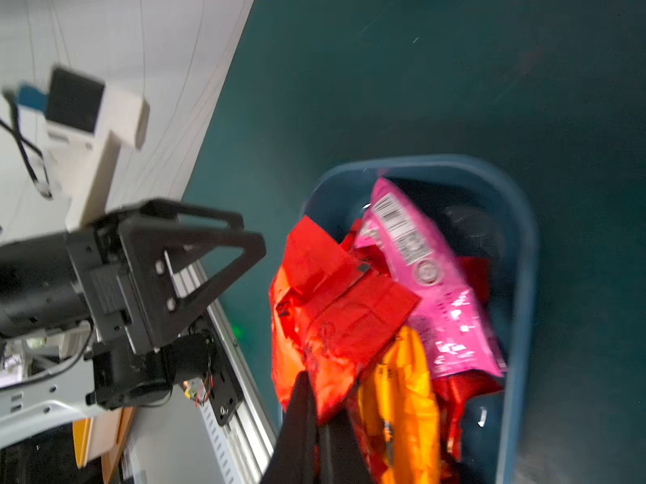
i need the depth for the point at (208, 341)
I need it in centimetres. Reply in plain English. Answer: The distance between the lens and the point at (208, 341) is 40.8 centimeters.
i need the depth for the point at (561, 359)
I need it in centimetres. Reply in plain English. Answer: The distance between the lens and the point at (561, 359) is 18.7 centimeters.
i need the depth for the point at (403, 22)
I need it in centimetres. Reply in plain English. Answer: The distance between the lens and the point at (403, 22) is 27.0 centimeters.
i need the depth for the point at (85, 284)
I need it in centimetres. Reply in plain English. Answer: The distance between the lens and the point at (85, 284) is 13.7 centimeters.
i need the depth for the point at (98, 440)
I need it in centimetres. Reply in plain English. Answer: The distance between the lens and the point at (98, 440) is 55.8 centimeters.
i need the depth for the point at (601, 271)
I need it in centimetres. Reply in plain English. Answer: The distance between the lens and the point at (601, 271) is 18.0 centimeters.
